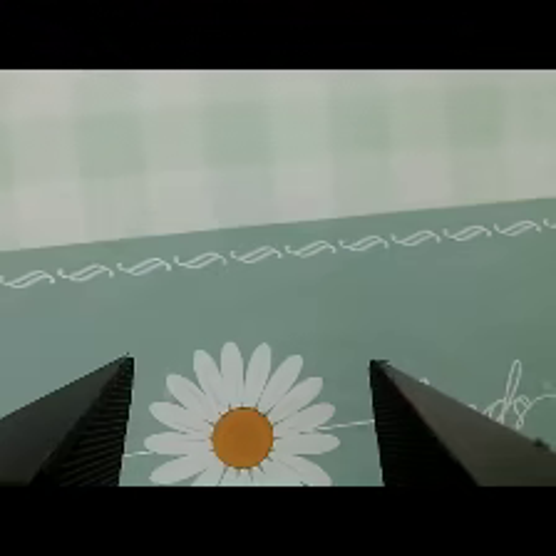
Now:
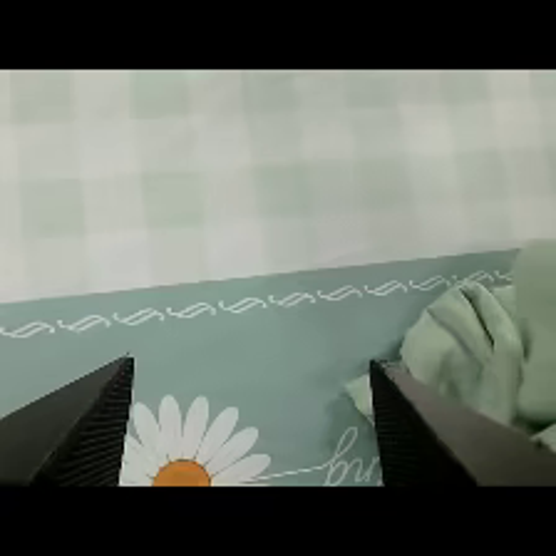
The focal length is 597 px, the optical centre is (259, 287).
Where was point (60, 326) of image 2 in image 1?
[120, 269]
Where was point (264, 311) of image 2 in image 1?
[333, 256]
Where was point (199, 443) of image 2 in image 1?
[261, 391]
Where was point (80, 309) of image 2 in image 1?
[140, 251]
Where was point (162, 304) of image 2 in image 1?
[225, 247]
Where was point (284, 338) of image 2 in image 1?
[353, 286]
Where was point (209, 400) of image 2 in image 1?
[272, 348]
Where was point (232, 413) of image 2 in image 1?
[296, 361]
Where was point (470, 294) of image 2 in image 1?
out of view
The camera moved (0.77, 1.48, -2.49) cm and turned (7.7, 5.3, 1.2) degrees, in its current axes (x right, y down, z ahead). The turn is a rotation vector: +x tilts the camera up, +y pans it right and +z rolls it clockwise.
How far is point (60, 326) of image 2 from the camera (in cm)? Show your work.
Match in image 1: (120, 269)
Lens distortion: small
Without the rotation = (120, 269) rotated by (-7.7, -5.3, -1.2) degrees = (60, 354)
Shift in y = 354 - 326 = 28 px
Pixels from centre = 354 - 287 = 67 px
Depth = (focal length · move down - pixels from centre · move ahead) / shift = (597 · 1.48 - 67 · (-2.49)) / 28 = (883.56 - (-166.83)) / 28 = 1050.39 / 28 = 37.5 cm
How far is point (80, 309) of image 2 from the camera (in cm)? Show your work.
Match in image 1: (140, 251)
Lens distortion: small
Without the rotation = (140, 251) rotated by (-7.7, -5.3, -1.2) degrees = (81, 335)
Shift in y = 335 - 309 = 26 px
Pixels from centre = 335 - 287 = 48 px
Depth = (focal length · move down - pixels from centre · move ahead) / shift = (597 · 1.48 - 48 · (-2.49)) / 26 = (883.56 - (-119.52)) / 26 = 1003.08 / 26 = 38.6 cm
